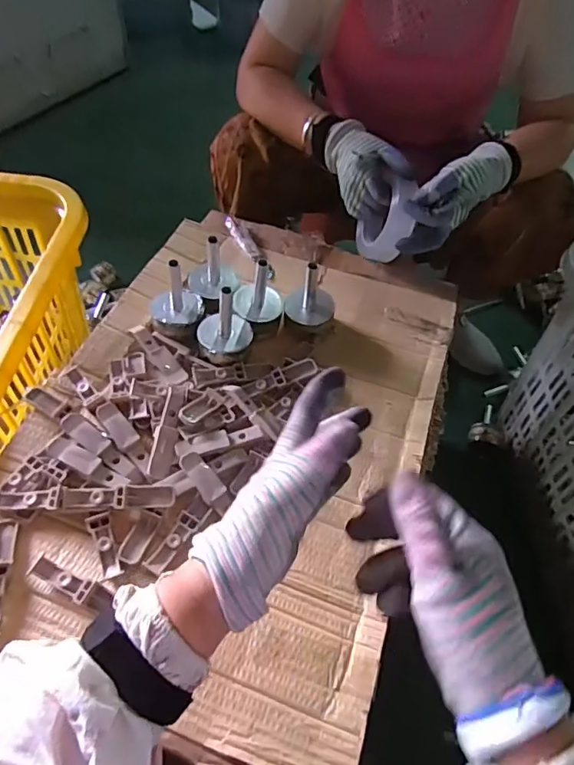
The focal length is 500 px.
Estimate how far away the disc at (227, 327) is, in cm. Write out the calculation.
Endpoints: (233, 293), (199, 347)
True size: about 7.0 cm
Size in the image = sqrt((233 - 199)^2 + (347 - 293)^2) = 64 px
Depth = focal length * true size / size in the image = 500 * 7.0 / 64 = 54.7 cm
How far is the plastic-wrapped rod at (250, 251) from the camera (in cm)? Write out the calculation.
Endpoints: (226, 216), (274, 277)
True size: about 11.0 cm
Size in the image = sqrt((274 - 226)^2 + (277 - 216)^2) = 78 px
Depth = focal length * true size / size in the image = 500 * 11.0 / 78 = 70.5 cm
